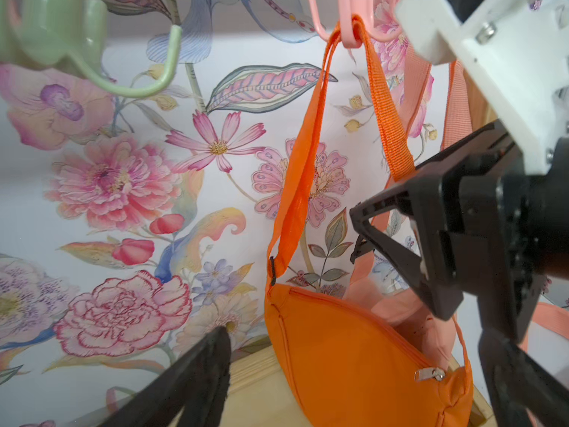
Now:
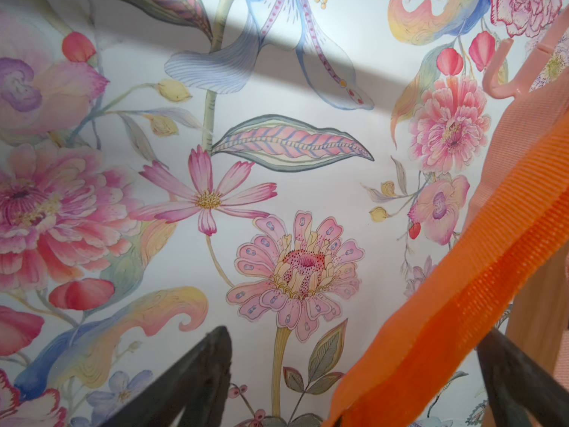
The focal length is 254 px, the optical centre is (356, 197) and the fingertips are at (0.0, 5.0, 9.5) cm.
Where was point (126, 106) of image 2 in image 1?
[135, 95]
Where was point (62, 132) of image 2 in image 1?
[106, 127]
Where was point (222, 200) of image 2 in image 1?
[228, 145]
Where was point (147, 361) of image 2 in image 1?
[220, 254]
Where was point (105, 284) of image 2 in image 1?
[177, 216]
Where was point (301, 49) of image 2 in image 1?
out of view
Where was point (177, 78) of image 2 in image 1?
[159, 60]
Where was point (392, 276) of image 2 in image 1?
[375, 171]
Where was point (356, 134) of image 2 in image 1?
[316, 62]
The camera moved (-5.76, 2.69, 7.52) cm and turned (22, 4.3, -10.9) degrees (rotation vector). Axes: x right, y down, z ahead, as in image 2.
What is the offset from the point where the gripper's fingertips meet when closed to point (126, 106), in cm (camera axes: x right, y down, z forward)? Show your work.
In image 1: (135, 95)
Lens distortion: small
Without the rotation = (135, 95) rotated by (-22, -4.3, 10.9) degrees = (139, 155)
Parallax in y = 155 − 106 = 49 px
Pixels from centre = 155 − 197 = -42 px
Depth = (focal length × move down − pixels from centre × move ahead) / parallax = (254 × 2.69 − (-42) × 7.52) / 49 = (683.26 − (-315.84)) / 49 = 999.1 / 49 = 20.4 cm
Right of the camera ≈ -18.5 cm
Down from the camera ≈ -6.8 cm
Offset = (right, down, depth) − fingertips = (-18.5, -6.8, 20.4) − (0.0, 5.0, 9.5) = (-18.5, -11.8, 10.9) cm
Between the fingers? no
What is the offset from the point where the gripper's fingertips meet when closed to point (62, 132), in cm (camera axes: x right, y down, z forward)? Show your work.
In image 1: (106, 127)
Lens distortion: small
Without the rotation = (106, 127) rotated by (-22, -4.3, 10.9) degrees = (94, 176)
Parallax in y = 176 − 132 = 44 px
Pixels from centre = 176 − 197 = -21 px
Depth = (focal length × move down − pixels from centre × move ahead) / parallax = (254 × 2.69 − (-21) × 7.52) / 44 = (683.26 − (-157.92)) / 44 = 841.18 / 44 = 19.1 cm
Right of the camera ≈ -22.2 cm
Down from the camera ≈ -4.6 cm
Offset = (right, down, depth) − fingertips = (-22.2, -4.6, 19.1) − (0.0, 5.0, 9.5) = (-22.2, -9.6, 9.6) cm
Between the fingers? no
